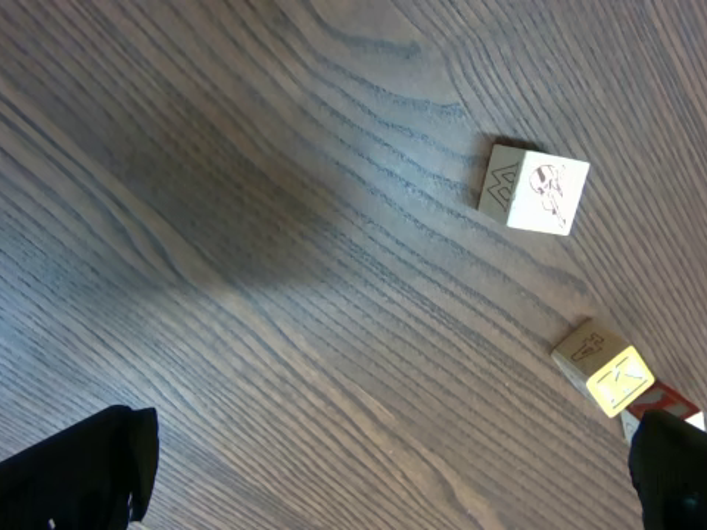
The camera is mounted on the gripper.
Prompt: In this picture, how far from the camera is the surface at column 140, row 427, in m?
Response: 0.095 metres

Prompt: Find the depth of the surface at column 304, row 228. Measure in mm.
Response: 205 millimetres

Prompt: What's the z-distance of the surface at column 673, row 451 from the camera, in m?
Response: 0.077 metres

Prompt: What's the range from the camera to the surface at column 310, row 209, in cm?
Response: 20.3 centimetres

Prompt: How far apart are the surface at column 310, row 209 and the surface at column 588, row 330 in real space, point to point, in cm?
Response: 15.7 centimetres

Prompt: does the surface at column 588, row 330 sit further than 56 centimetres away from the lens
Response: No

